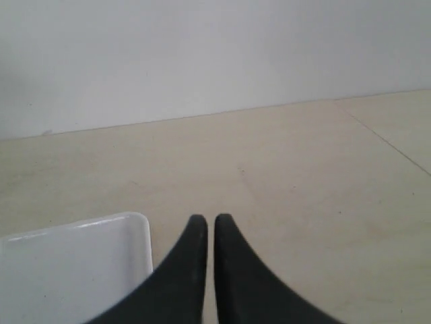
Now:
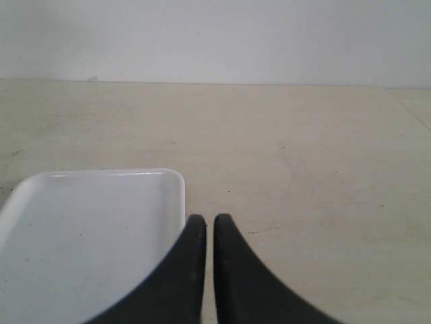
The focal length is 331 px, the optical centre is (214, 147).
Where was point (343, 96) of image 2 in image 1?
[293, 112]
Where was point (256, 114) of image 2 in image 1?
[214, 142]
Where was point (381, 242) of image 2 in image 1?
[343, 248]
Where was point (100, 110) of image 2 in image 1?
[57, 163]
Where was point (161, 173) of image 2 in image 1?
[124, 218]
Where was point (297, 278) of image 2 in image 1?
hidden
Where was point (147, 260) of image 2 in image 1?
hidden
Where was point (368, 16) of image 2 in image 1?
[301, 37]
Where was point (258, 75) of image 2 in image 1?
[212, 104]
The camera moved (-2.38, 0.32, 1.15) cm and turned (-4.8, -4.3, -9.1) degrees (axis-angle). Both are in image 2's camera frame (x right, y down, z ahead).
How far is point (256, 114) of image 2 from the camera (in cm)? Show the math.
Match in image 1: (214, 142)
Lens distortion: small
Corrected for the turn = (214, 142) rotated by (4.8, 4.3, 9.1) degrees = (242, 116)
Shift in x = 242 - 256 = -14 px
Pixels from centre = 242 - 214 = 28 px
Depth = (focal length * move right - pixels from centre * move ahead) / shift = (331 * (-2.38) - 28 * 1.15) / (-14) = (-787.78 - 32.2) / (-14) = -819.98 / (-14) = 58.6 cm
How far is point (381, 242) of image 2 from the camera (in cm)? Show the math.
Match in image 1: (343, 248)
Lens distortion: small
Corrected for the turn = (343, 248) rotated by (4.8, 4.3, 9.1) degrees = (353, 242)
Shift in x = 353 - 381 = -28 px
Pixels from centre = 353 - 214 = 139 px
Depth = (focal length * move right - pixels from centre * move ahead) / shift = (331 * (-2.38) - 139 * 1.15) / (-28) = (-787.78 - 159.85) / (-28) = -947.63 / (-28) = 33.8 cm
